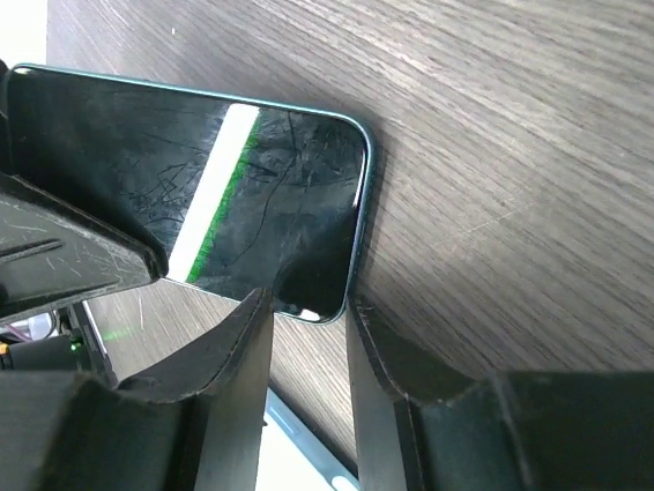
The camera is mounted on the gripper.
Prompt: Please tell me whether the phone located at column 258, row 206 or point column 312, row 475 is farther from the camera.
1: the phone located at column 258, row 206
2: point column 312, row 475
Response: 2: point column 312, row 475

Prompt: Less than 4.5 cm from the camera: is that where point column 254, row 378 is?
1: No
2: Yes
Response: 1: No

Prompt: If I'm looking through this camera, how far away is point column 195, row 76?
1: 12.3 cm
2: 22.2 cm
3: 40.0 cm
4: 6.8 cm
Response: 2: 22.2 cm

